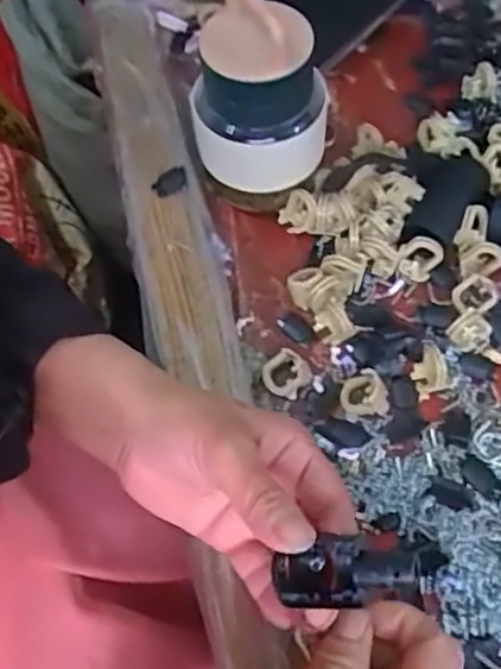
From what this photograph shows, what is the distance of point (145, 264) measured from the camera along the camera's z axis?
410 mm

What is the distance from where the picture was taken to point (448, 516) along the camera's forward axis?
0.34 meters

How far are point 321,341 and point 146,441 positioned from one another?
0.443 feet

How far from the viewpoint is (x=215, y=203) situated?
0.44 m

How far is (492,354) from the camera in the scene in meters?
0.38

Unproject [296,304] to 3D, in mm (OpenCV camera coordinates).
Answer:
(27, -18, 407)

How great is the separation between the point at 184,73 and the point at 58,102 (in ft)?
1.27

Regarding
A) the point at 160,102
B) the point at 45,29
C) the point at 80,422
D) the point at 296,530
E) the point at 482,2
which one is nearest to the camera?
the point at 296,530

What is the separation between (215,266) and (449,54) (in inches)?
9.46

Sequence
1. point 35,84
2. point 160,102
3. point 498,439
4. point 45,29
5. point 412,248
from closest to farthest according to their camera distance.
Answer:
point 498,439
point 412,248
point 160,102
point 45,29
point 35,84

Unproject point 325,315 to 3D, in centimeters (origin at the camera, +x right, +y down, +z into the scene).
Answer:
(4.4, -1.1, 39.6)

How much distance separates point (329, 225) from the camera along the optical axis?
42.4cm

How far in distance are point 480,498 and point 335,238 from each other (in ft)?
0.58

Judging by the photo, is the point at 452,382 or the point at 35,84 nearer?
the point at 452,382

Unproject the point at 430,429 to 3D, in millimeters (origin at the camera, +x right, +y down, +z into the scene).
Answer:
(96, 51, 365)

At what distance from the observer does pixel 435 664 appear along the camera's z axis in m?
0.24

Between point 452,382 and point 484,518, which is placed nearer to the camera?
point 484,518

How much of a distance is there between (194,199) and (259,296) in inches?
2.98

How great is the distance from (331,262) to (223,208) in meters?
0.09

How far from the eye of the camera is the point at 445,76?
486mm

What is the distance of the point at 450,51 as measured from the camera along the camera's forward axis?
48.3cm

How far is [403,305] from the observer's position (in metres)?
0.41

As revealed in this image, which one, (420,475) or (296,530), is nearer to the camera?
(296,530)
